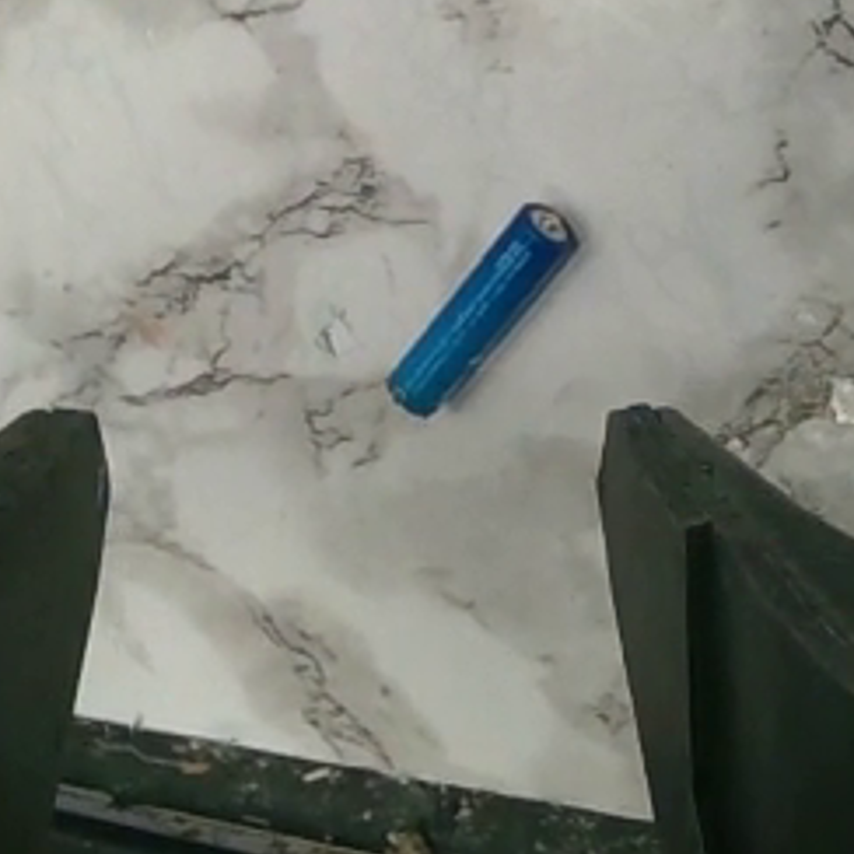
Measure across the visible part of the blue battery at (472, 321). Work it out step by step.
Physical size ≈ 4.3 cm
Opposite edges: (404, 405), (562, 213)
Apparent size = √((562 - 404)² + (405 - 213)²) = 249 px
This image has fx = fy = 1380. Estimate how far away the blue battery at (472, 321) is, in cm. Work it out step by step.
Distance = focal length · physical size / apparent size = 1380 · 4.3 / 249 = 23.8 cm
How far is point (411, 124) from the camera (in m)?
0.234
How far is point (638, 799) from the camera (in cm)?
23.2
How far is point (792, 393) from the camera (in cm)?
20.2
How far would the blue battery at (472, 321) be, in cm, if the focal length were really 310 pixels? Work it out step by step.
Distance = focal length · physical size / apparent size = 310 · 4.3 / 249 = 5.4 cm
